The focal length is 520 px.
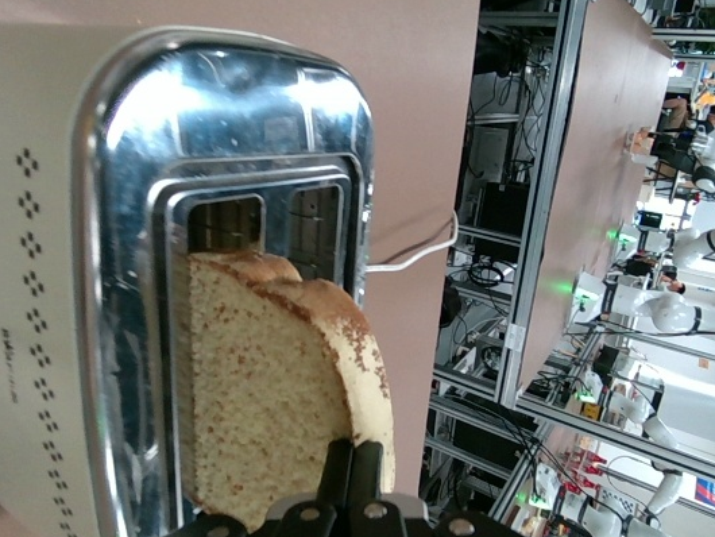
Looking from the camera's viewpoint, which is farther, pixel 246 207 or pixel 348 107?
pixel 348 107

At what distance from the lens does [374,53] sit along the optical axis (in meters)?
0.55

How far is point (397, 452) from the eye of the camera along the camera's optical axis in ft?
2.80

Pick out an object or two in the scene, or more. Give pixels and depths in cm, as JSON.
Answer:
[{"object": "bread", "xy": [271, 385], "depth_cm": 17.0}]

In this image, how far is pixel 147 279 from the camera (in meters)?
0.17

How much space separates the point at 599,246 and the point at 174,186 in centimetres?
240.0

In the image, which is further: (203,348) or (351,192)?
(351,192)

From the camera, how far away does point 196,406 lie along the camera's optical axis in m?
0.20

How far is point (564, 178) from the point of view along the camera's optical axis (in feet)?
4.68

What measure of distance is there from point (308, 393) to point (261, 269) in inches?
1.81

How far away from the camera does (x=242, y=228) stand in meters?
0.21

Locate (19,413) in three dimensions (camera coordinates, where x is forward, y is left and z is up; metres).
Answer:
(0.208, 0.131, -0.056)

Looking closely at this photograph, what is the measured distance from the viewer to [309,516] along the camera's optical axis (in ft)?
0.38

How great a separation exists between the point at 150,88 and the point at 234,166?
0.04m

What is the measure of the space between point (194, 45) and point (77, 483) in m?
0.16

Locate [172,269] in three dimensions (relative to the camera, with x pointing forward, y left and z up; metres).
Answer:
(0.180, 0.062, 0.000)

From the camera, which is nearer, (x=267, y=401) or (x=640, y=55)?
(x=267, y=401)

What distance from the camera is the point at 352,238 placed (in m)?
0.27
